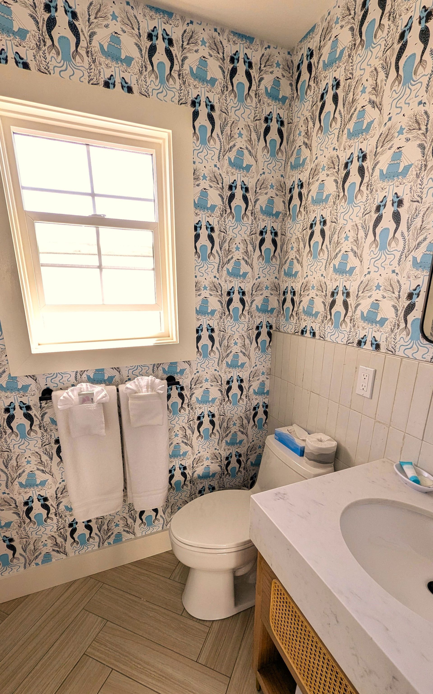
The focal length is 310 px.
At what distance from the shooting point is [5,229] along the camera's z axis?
116 centimetres

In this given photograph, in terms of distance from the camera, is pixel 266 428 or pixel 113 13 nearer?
pixel 113 13

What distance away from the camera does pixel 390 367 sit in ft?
3.58

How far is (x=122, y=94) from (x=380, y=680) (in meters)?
1.83

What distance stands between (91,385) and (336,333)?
108 cm

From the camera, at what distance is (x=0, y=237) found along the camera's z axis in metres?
1.16

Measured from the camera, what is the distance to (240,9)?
1.23 metres

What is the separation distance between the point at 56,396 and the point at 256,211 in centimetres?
125

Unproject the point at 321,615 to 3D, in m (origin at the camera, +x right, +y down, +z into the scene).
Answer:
(0.23, 0.58, 0.67)

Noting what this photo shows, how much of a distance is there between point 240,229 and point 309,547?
1.31 m

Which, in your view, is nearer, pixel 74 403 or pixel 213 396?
pixel 74 403

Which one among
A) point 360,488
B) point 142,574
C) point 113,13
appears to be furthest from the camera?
point 142,574

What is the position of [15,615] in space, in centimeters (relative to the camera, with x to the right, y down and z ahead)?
(-90, 120, 140)

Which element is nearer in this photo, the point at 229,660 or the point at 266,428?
the point at 229,660

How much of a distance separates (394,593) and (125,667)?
1.09 metres

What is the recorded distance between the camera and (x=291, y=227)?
5.12 ft

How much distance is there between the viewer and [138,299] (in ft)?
4.90

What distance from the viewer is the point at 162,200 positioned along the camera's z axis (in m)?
1.42

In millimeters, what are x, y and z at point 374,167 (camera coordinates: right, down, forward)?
(558, -636, 1105)

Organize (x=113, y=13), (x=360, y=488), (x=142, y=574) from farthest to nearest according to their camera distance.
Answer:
1. (x=142, y=574)
2. (x=113, y=13)
3. (x=360, y=488)

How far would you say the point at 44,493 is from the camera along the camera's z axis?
1439mm

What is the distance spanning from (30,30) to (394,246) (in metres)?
1.47

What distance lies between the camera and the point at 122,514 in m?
1.60
